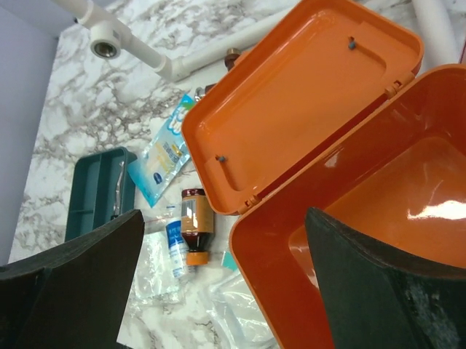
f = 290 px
The Euclidean distance from the gripper fingertips to the blue packet located at column 162, row 159 is three hundred thirty-six millimetres.
Relative to the gripper, the white bottle located at column 183, row 272 is on the left.
The approach-axis offset between the TCP and the orange cap located at column 194, row 258 is seventy-six millimetres.
To reach the orange cap located at column 194, row 258, the hand has to go left.
Counting only the direction the gripper points, the white bottle located at column 183, row 272 is ahead of the jaw tips by sixty-seven millimetres.
